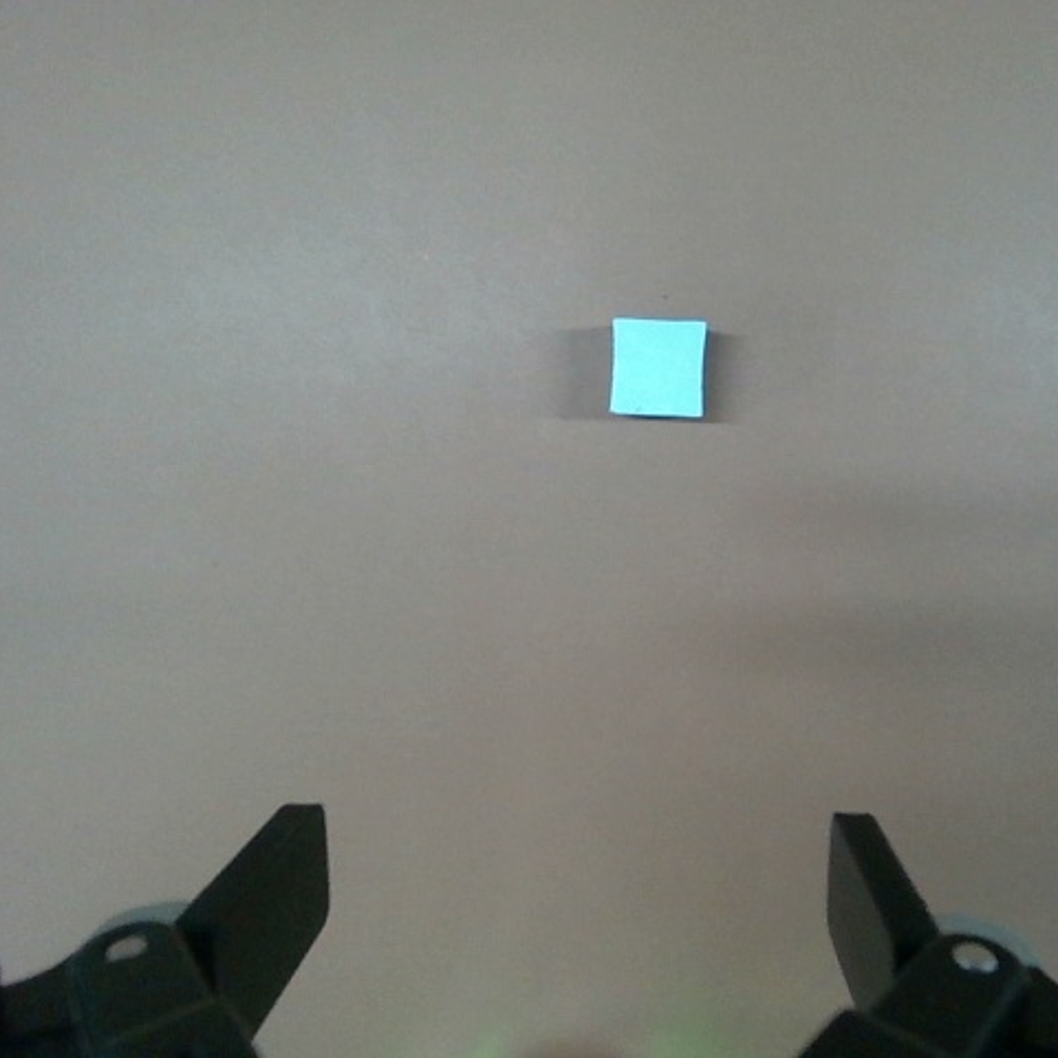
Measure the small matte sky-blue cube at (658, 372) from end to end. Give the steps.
Real size ~ 6.0 cm
Opposite edges: (657, 414), (660, 319)
Size in pixels = sqrt((660 - 657)**2 + (414 - 319)**2) = 95 px
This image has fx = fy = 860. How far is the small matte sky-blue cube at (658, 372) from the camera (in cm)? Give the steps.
Distance from the camera = focal length * real size / size in pixels = 860 * 6.0 / 95 = 54.3 cm
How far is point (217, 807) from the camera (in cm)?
65.3
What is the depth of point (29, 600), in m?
0.63
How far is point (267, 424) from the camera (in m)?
0.61
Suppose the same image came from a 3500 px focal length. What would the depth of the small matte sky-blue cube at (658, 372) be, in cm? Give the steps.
Distance from the camera = focal length * real size / size in pixels = 3500 * 6.0 / 95 = 221.1 cm
